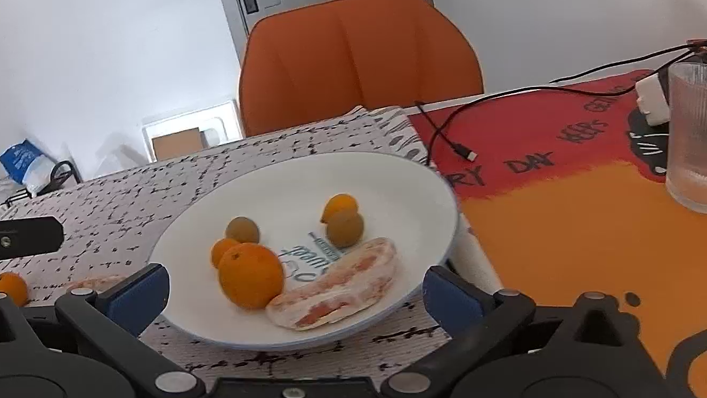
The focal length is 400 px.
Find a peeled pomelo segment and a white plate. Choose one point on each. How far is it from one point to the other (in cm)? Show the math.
Peeled pomelo segment: at (336, 285), depth ≈ 20.7 cm
White plate: at (411, 194), depth ≈ 26.6 cm
Offset in the image plane ≈ 7.3 cm
Depth offset = 26.6 − 20.7 = 5.9 cm
Straight-line distance = √(offset in the image plane² + depth offset²) = √(7.3² + 5.9²) = 9.4 cm
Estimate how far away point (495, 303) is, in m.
0.086
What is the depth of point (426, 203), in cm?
24.8
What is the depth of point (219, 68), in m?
1.665
